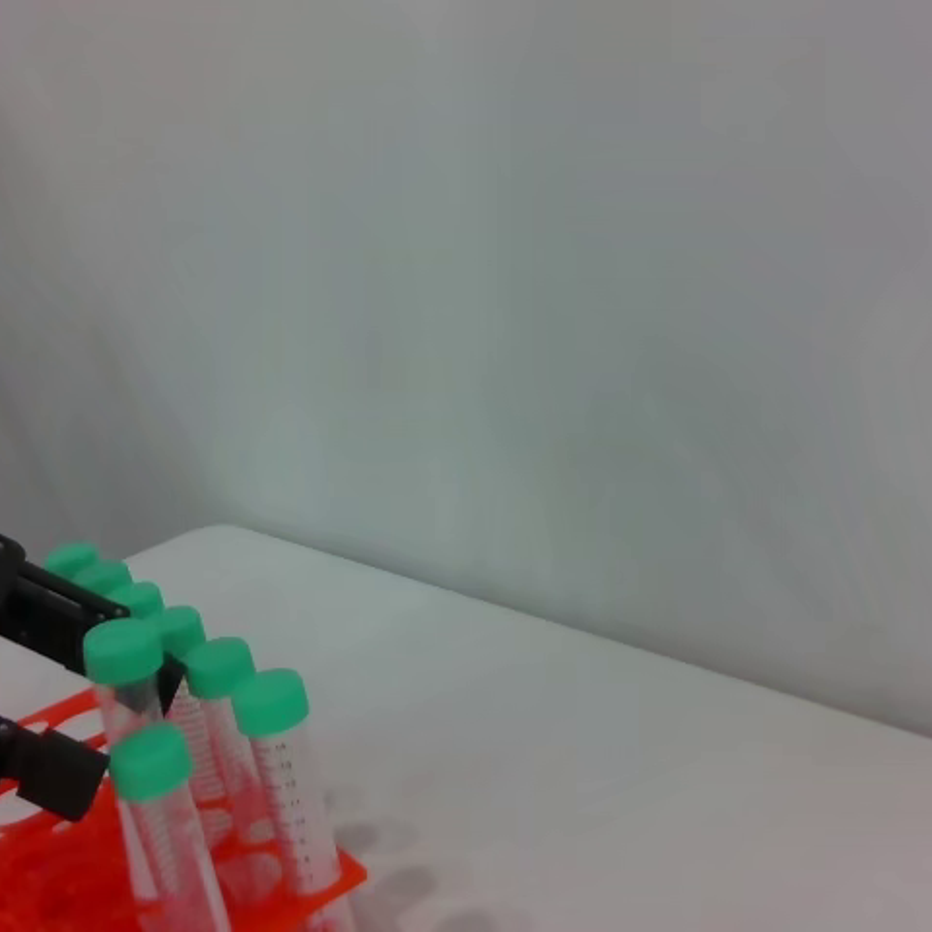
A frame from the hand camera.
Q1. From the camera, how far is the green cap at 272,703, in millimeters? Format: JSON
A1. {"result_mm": 325}

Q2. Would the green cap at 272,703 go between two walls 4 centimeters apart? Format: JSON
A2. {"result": true}

